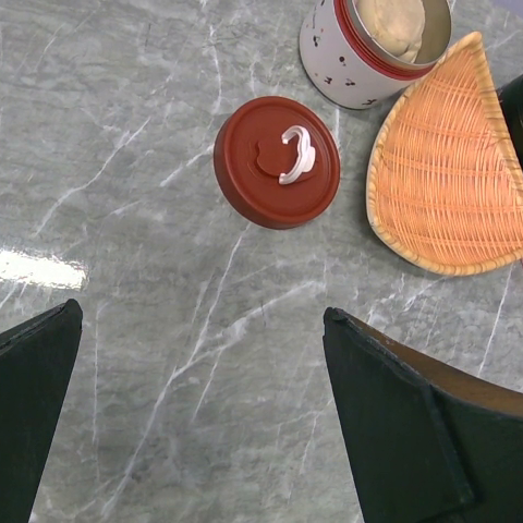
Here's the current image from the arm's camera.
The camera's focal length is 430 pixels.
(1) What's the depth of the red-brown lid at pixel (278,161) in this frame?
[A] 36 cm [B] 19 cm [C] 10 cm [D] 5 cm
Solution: A
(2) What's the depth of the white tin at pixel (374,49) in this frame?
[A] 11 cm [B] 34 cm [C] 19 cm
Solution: B
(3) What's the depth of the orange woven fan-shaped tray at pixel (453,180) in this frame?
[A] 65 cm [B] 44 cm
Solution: B
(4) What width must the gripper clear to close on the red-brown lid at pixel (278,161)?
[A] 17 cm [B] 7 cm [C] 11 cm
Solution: C
